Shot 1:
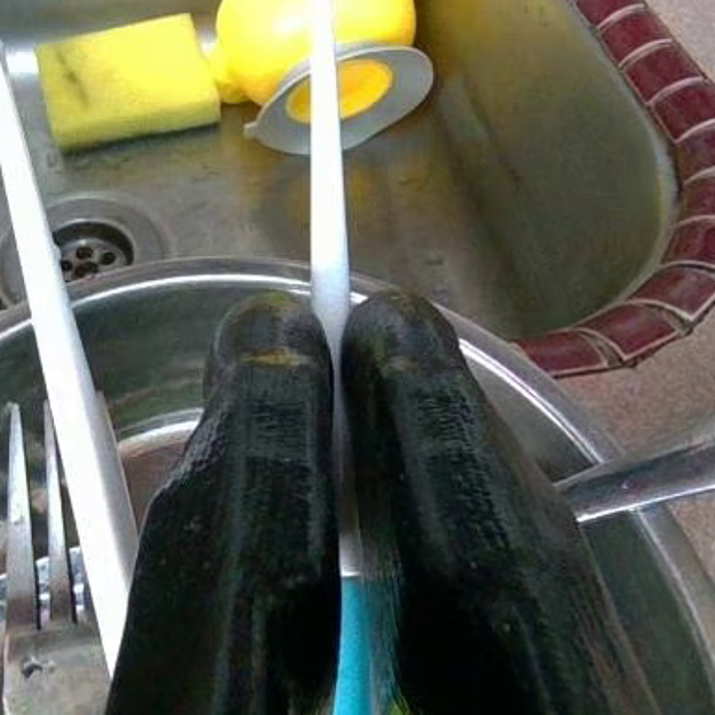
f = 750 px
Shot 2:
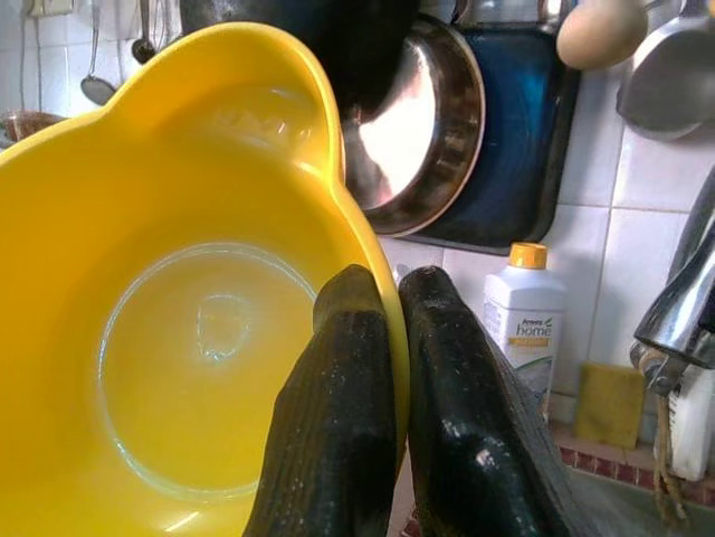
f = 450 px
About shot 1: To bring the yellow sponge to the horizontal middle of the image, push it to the right.
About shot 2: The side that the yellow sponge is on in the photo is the right.
